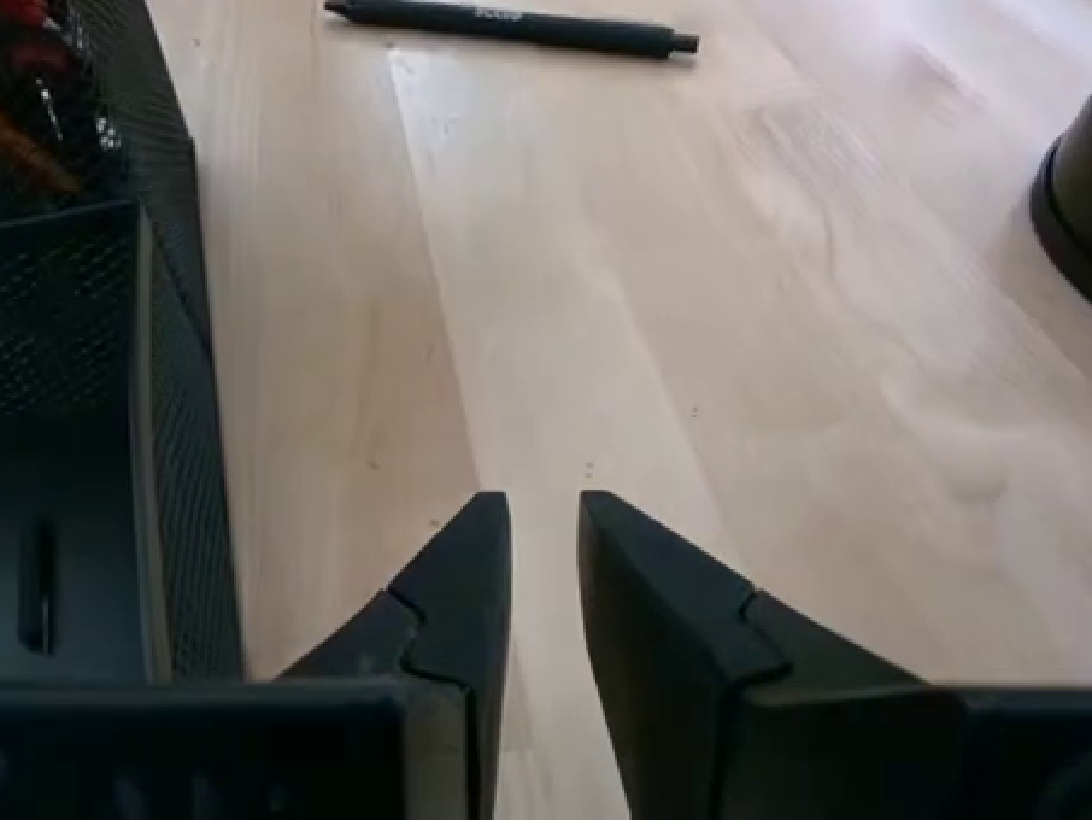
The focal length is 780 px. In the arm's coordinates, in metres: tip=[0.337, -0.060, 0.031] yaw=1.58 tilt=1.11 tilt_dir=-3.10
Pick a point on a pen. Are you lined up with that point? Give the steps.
Pen: pixel (512, 22)
Where the gripper would land if lowered vertically: (534, 653)
Gap right in the image ≈ 0.005 m (measured parallel to the ground, though from here the point appears left of the landing spot)
Gap up in the image ≈ 0.238 m
Image right, in the arm's axes = (cos(yaw), sin(yaw)) = (cos(1.58), sin(1.58)) = (-0.009, 1.000)
Image up, in the arm's axes = (-sin(yaw), cos(yaw)) = (-1.000, -0.009)
Move = gap right · image right + gap up · image up = 0.005 · (-0.009, 1.000) + 0.238 · (-1.000, -0.009) = (-0.238, 0.003) m
Goal = tip + move = (0.337, -0.060) + (-0.238, 0.003) = (0.099, -0.057) m
Distance to move = √((-0.238)² + 0.003²) = 0.238 m
Lined up (within 0.02 m)? 0.238 ≥ 0.02, so no
